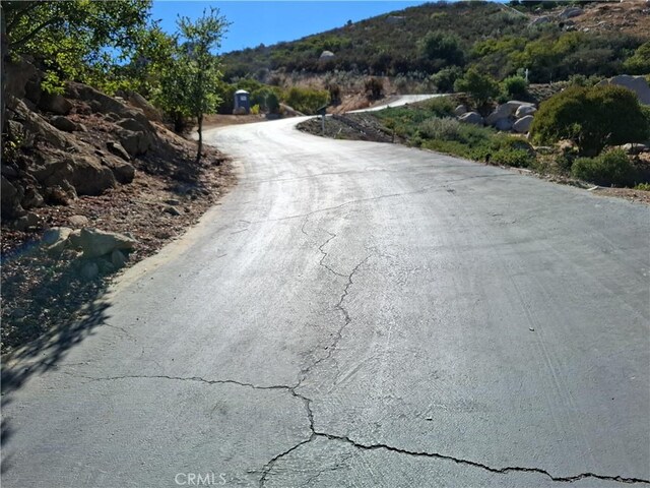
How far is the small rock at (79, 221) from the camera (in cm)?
892.2
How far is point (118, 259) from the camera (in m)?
7.865
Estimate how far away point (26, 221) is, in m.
8.117
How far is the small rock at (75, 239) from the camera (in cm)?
768.0
